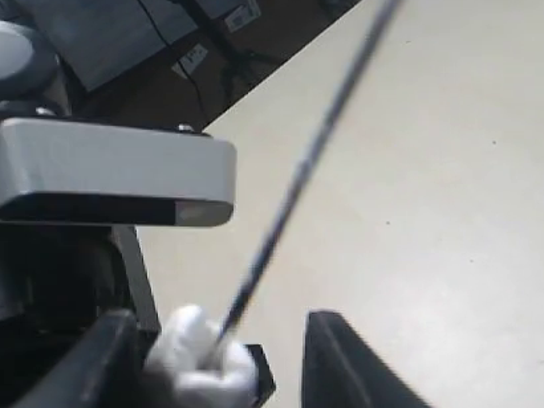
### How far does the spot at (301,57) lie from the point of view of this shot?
88.2 cm

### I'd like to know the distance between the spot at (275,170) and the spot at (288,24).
136.6 cm

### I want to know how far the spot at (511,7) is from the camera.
66.5 cm

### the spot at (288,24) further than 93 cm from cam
yes

